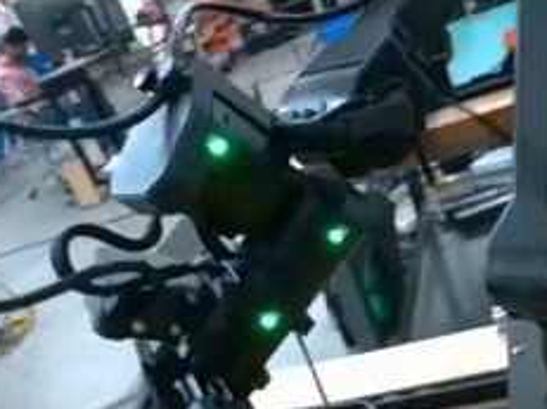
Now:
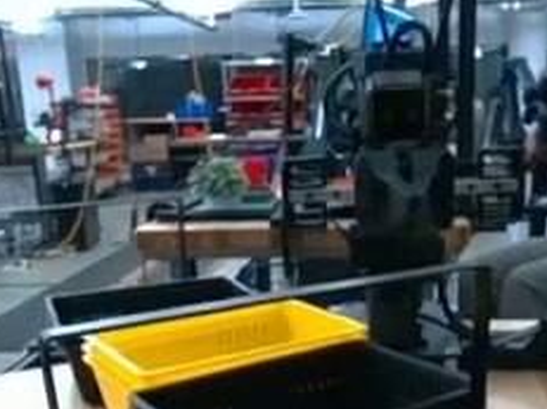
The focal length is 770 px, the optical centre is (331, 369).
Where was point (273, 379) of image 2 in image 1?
out of view
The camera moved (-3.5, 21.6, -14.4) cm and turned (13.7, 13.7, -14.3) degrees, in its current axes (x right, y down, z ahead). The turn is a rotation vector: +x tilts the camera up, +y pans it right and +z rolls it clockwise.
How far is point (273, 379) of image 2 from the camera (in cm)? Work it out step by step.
Same point in image 1: out of view, so can't triangulate
Depth by eye ≈ 44.5 cm
